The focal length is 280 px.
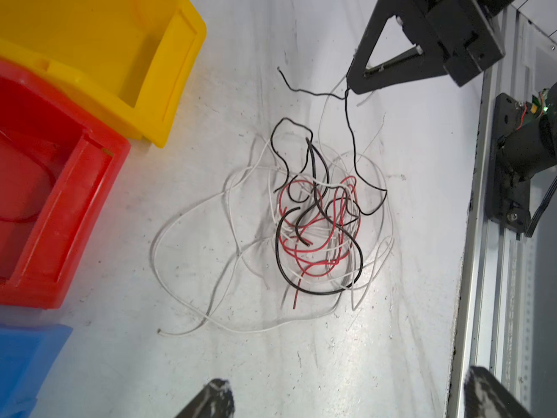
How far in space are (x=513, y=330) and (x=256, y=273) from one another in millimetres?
317

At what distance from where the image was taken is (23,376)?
0.175 meters

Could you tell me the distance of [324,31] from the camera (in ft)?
1.127

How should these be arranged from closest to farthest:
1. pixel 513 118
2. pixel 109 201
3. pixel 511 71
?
pixel 109 201 < pixel 513 118 < pixel 511 71

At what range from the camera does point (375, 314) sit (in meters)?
0.272

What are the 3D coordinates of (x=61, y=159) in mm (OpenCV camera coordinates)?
(-159, -33, 254)

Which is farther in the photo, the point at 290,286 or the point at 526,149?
the point at 526,149

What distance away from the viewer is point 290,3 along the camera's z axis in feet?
1.122

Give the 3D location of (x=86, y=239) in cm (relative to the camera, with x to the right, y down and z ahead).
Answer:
(-12.6, 2.0, 22.1)

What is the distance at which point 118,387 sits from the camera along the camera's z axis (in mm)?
225

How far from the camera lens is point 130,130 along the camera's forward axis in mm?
241

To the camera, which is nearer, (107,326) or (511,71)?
(107,326)

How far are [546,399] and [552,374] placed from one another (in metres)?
0.031

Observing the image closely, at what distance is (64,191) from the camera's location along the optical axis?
213 mm

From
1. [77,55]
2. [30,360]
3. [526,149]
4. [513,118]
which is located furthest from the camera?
[513,118]

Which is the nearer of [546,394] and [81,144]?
[81,144]

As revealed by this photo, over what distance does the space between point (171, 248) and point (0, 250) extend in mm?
103

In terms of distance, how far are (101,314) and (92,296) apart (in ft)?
0.046

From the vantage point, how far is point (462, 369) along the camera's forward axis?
0.273 m

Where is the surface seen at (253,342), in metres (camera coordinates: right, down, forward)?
(-0.019, 0.107, 0.247)

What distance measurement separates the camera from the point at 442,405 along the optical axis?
26.1 cm

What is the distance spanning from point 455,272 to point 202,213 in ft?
0.921

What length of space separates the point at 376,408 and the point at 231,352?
0.146 m
